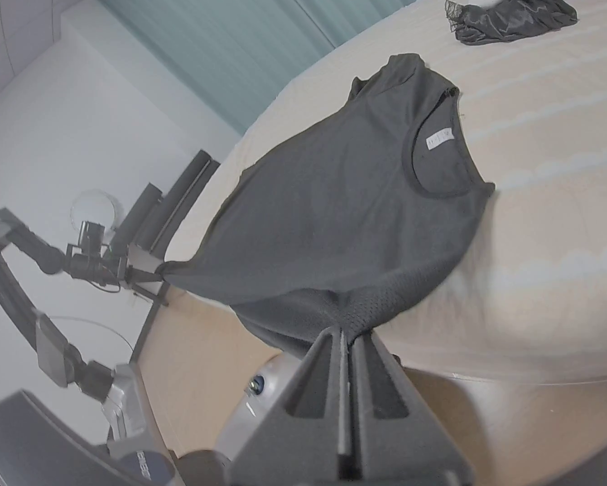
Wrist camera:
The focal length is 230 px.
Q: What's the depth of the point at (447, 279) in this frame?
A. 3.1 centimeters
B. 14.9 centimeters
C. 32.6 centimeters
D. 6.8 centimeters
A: B.
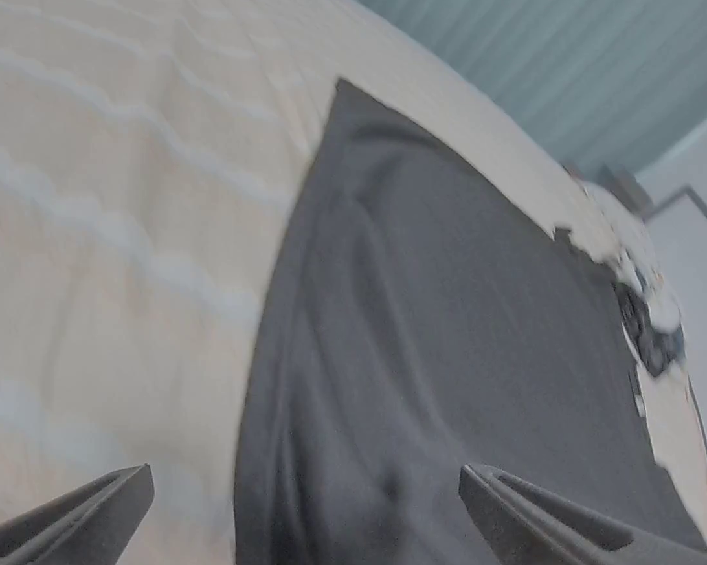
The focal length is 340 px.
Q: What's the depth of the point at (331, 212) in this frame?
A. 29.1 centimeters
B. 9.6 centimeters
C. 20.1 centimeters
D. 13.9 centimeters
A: C.
